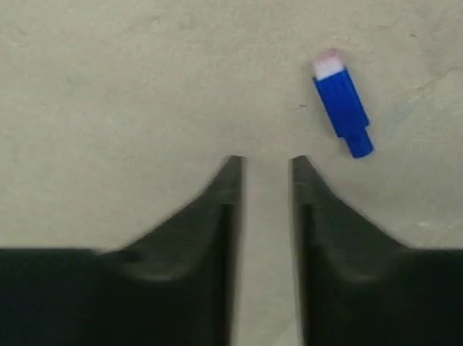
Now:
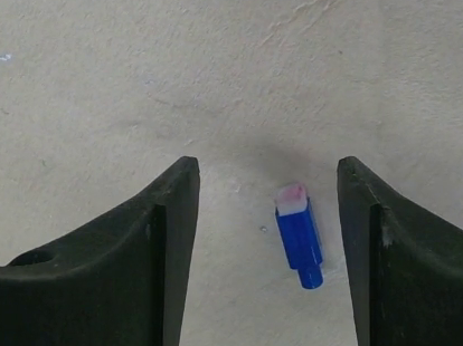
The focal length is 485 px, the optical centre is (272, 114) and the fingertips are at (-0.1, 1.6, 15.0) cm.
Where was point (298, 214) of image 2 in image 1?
[337, 75]
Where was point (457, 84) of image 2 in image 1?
out of view
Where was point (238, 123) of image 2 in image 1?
out of view
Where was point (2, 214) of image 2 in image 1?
[36, 144]
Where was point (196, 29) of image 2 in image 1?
out of view
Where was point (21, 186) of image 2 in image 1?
[50, 110]
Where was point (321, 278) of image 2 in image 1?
[371, 145]
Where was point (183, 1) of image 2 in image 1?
out of view
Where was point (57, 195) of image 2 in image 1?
[88, 113]
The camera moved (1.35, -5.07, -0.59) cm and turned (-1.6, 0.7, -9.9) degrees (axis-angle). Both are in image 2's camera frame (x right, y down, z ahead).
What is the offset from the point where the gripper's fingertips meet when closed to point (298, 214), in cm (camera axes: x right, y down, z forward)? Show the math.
In image 1: (337, 75)
Lens distortion: small
Without the rotation = (337, 75) rotated by (1.6, -0.7, 9.9) degrees = (338, 73)
Disparity in y = 73 − 214 = -141 px
Pixels from centre = 73 − 114 = -41 px
Depth = (focal length × move down − pixels from centre × move ahead) ÷ disparity = (485 × (-5.07) − (-41) × (-0.59)) ÷ (-141) = (-2458.95 − 24.19) ÷ (-141) = -2483.14 ÷ (-141) = 17.6 cm
Right of the camera = (x − centre x) × depth ÷ focal length = (298 − 272) × 17.6 ÷ 485 = 0.9 cm
Down from the camera = (y − centre y) × depth ÷ focal length = (214 − 114) × 17.6 ÷ 485 = 3.6 cm
Offset = (right, down, depth) − fingertips = (0.9, 3.6, 17.6) − (-0.1, 1.6, 15.0) = (1.0, 2.0, 2.6) cm
If I closed now, would that point be between the fingertips? no
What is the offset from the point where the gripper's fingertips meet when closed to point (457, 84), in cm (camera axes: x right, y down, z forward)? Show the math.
In image 1: out of view, so can't triangulate
Depth by eye ≈ 17.0 cm
Right of the camera = (x − centre x) × depth ÷ focal length = (457 − 272) × 17.0 ÷ 485 = 6.5 cm
Down from the camera = (y − centre y) × depth ÷ focal length = (84 − 114) × 17.0 ÷ 485 = -1.1 cm
Offset = (right, down, depth) − fingertips = (6.5, -1.1, 17.0) − (-0.1, 1.6, 15.0) = (6.6, -2.7, 2.0) cm
If I closed now, would that point be between the fingertips? no
